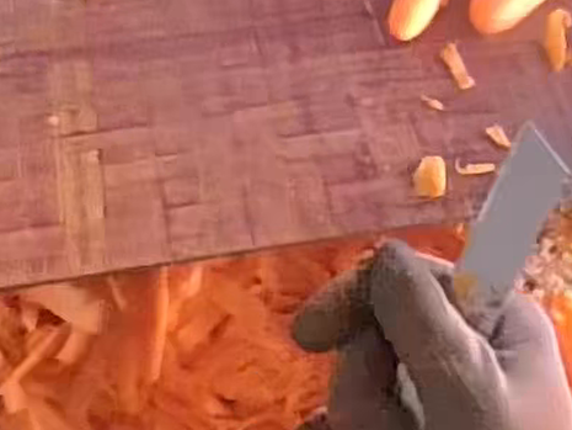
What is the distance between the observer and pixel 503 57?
0.493 meters

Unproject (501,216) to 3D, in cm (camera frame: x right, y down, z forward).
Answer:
(7.7, -0.1, 30.7)

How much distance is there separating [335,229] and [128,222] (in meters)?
0.107

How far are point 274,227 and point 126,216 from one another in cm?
7.7

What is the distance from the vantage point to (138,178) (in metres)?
0.451

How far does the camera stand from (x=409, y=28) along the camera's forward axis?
0.479 m

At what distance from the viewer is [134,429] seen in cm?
58.7

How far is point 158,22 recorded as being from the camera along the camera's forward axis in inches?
19.27

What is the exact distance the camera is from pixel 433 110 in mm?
477

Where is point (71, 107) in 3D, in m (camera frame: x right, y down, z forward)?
(-0.119, -0.061, 0.467)

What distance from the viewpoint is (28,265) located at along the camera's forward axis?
42.8 cm

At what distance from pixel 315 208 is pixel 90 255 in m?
0.117

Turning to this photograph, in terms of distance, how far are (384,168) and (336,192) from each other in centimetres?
3.0

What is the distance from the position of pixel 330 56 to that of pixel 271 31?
1.50 inches

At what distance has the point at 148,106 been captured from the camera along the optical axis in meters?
0.466

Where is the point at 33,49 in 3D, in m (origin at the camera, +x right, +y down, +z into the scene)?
(-0.146, -0.096, 0.482)

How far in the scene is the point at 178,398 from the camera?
1.939 ft
